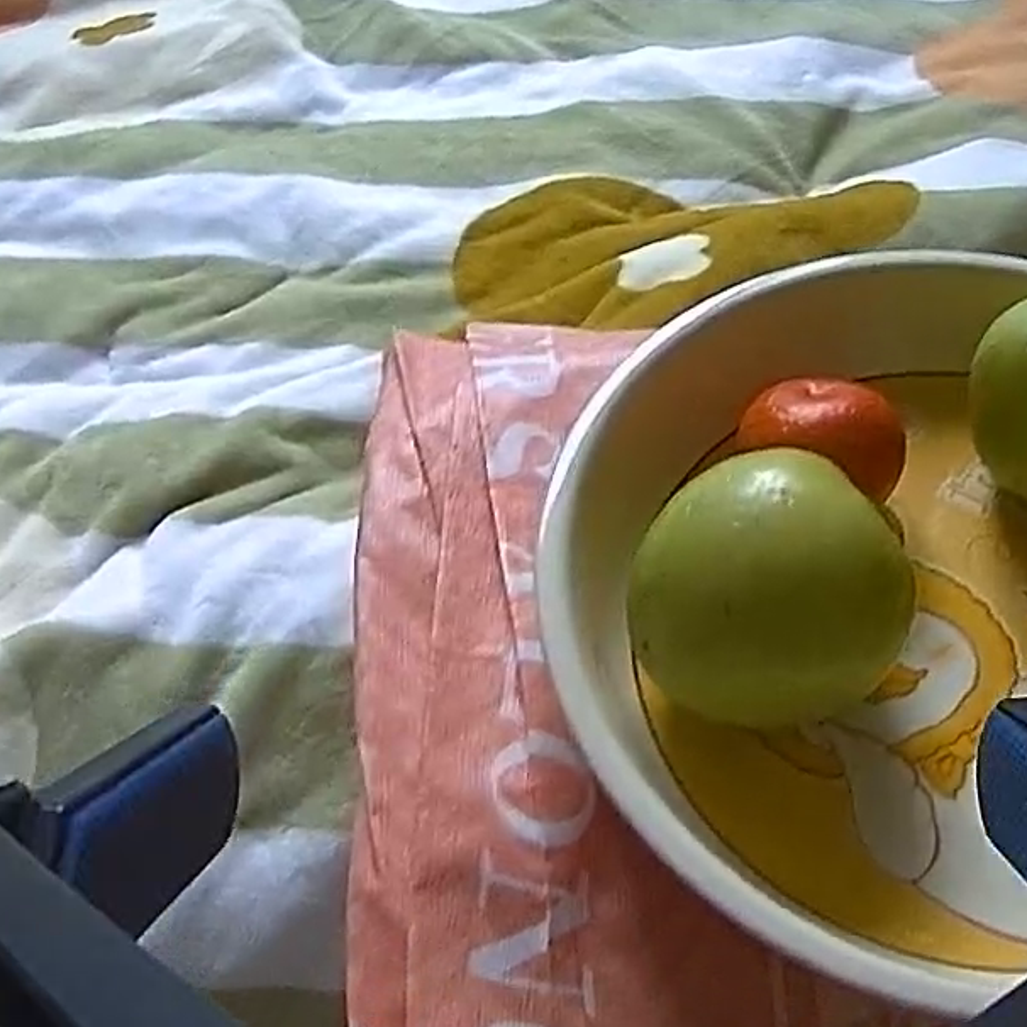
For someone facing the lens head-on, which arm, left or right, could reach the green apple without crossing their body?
Left

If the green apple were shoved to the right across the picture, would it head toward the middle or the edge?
The edge

